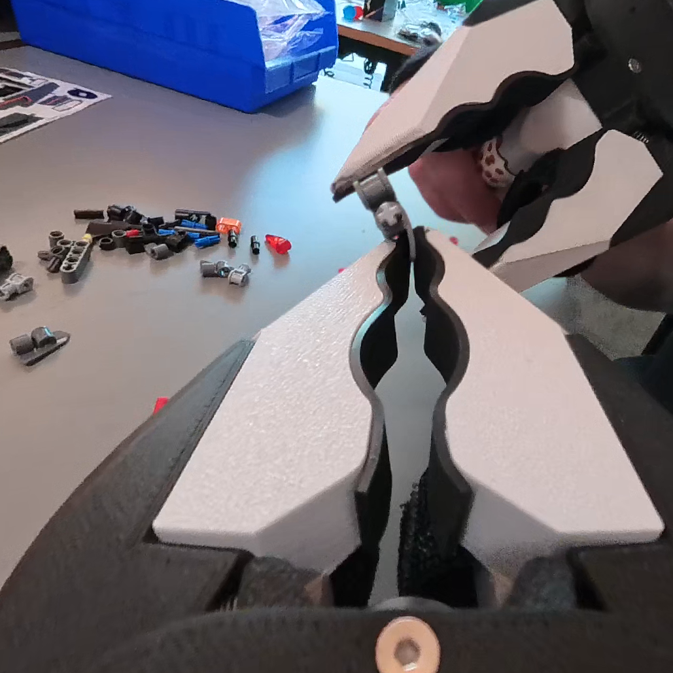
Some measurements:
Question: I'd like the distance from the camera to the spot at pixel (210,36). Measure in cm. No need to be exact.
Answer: Roughly 50cm.

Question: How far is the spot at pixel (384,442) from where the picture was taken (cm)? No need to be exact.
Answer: Roughly 8cm.

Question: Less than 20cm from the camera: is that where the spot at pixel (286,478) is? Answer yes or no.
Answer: Yes.

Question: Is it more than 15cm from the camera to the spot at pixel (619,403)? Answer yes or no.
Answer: No.

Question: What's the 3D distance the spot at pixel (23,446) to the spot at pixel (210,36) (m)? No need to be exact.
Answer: Roughly 0.43m.

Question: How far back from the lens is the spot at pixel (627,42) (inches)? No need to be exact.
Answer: Roughly 6in.

